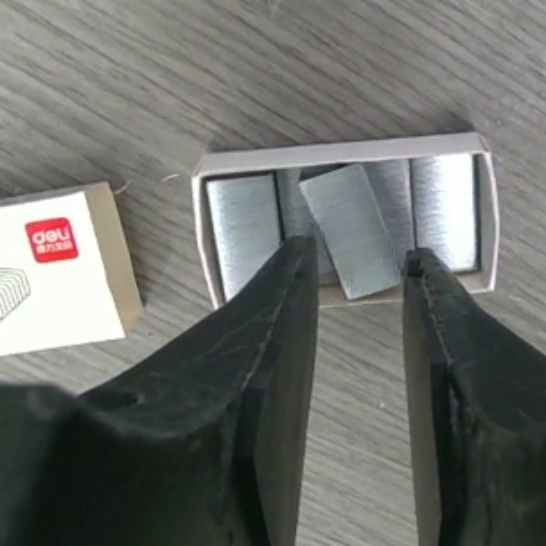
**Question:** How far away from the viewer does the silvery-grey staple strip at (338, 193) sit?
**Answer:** roughly 0.148m

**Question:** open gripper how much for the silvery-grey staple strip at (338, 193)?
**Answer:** roughly 0.011m

